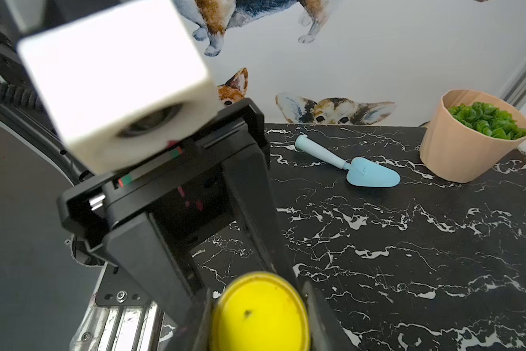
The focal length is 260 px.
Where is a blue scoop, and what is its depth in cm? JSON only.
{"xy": [367, 174], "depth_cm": 48.8}
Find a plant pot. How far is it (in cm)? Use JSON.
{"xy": [459, 153], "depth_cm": 44.7}
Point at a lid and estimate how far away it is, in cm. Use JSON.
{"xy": [260, 322], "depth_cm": 8.2}
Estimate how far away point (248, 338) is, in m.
0.080
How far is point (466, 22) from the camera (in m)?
0.499
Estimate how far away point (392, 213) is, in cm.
45.1
